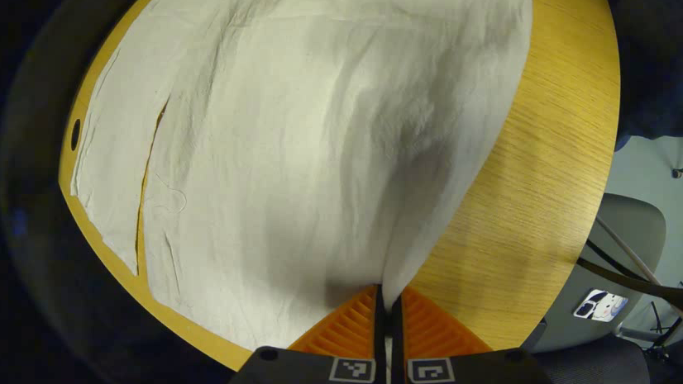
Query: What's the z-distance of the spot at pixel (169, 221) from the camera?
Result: around 170 mm
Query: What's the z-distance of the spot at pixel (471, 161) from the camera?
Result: around 113 mm
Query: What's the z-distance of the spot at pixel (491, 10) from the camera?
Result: around 91 mm
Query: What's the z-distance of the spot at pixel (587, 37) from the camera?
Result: around 75 mm
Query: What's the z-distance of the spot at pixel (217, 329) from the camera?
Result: around 179 mm
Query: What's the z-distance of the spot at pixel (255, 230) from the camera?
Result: around 148 mm
